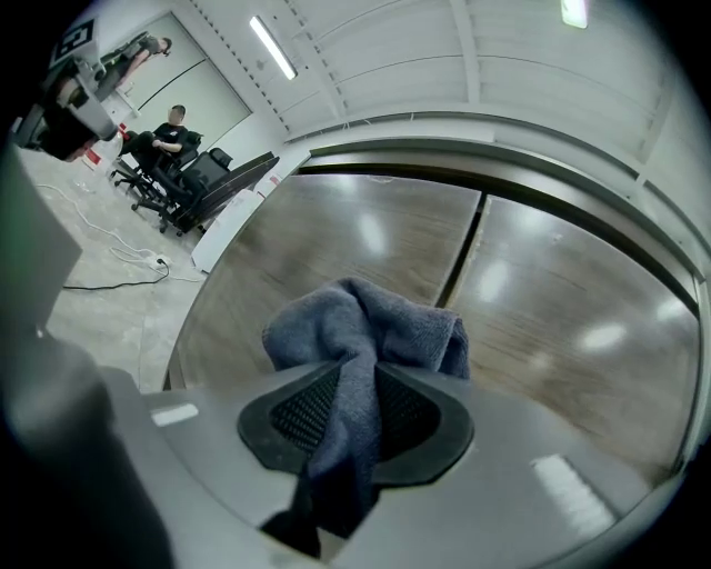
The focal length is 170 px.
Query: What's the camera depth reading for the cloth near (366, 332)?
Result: The depth is 10.8 cm.
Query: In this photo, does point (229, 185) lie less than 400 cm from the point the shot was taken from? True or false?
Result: true
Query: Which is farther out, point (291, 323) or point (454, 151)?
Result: Looks like point (454, 151).
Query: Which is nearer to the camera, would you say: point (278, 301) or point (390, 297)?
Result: Point (390, 297) sits closer.
